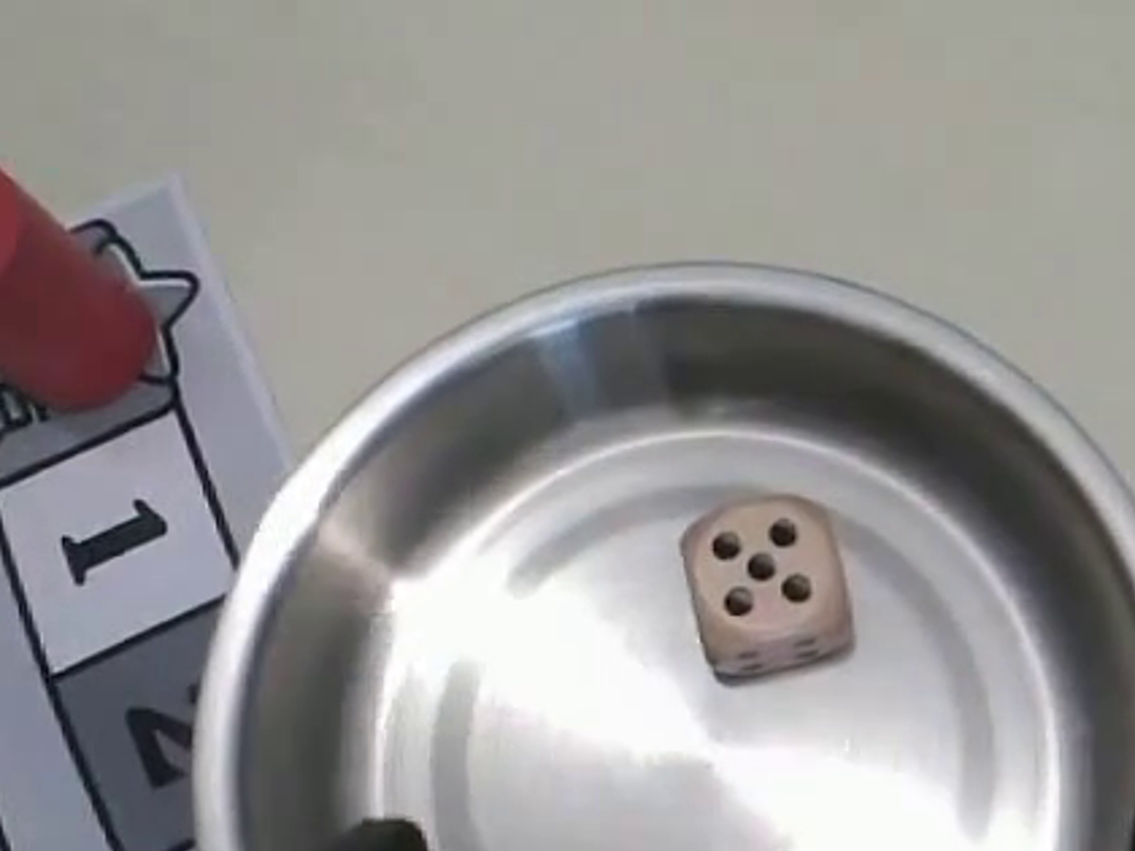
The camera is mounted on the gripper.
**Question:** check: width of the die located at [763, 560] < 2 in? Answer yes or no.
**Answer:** Yes

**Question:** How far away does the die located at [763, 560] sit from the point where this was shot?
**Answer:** Roughly 25.8 cm

